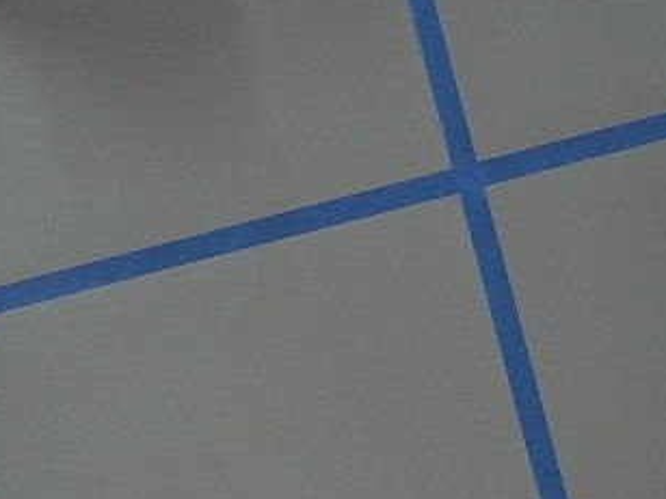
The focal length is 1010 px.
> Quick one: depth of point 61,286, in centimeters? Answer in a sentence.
Point 61,286 is at a depth of 40.1 centimeters.
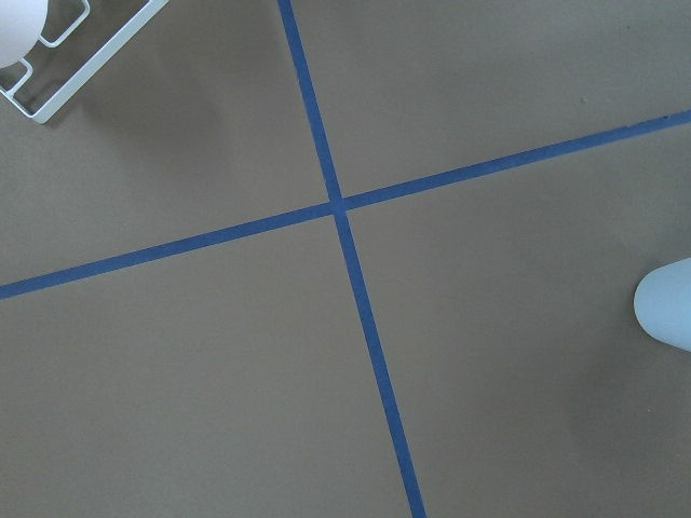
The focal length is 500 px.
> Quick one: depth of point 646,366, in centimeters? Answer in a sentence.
Point 646,366 is at a depth of 37.9 centimeters.
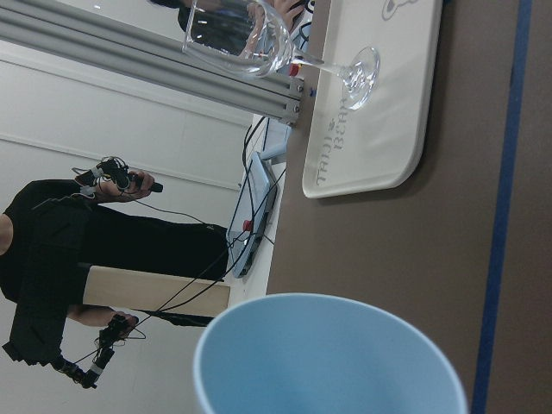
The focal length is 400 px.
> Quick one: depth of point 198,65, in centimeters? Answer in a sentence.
Point 198,65 is at a depth of 56.6 centimeters.
